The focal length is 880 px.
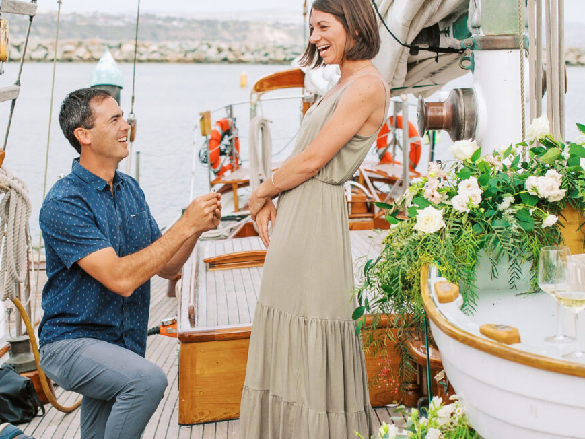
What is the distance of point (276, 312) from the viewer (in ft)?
9.02

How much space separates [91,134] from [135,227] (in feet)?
1.13

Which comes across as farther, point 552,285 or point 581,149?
point 581,149

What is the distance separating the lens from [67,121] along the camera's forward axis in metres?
2.69

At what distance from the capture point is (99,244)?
2592 mm

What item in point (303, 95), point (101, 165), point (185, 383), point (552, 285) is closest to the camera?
point (552, 285)

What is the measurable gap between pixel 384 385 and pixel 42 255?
653 cm

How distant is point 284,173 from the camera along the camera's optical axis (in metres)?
2.64

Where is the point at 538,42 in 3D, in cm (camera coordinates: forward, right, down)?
(334, 90, -66)

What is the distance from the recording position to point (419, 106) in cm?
347

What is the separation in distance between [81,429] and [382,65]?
263 centimetres

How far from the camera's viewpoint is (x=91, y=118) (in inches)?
105

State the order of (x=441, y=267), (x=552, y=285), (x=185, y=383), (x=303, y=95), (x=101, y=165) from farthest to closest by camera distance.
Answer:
(x=303, y=95) > (x=185, y=383) > (x=101, y=165) > (x=441, y=267) > (x=552, y=285)

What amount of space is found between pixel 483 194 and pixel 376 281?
1.53 ft

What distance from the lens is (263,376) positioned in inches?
110

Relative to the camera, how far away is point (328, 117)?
8.69ft

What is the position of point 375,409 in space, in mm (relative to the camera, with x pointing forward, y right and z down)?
(3710, 325, 759)

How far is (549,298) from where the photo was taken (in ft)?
7.65

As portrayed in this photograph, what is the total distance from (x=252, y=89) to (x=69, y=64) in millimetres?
70734

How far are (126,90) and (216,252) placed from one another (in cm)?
5569

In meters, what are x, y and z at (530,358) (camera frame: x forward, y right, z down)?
(1.66, 0.42, 0.24)

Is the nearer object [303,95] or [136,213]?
[136,213]

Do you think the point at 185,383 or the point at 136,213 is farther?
the point at 185,383
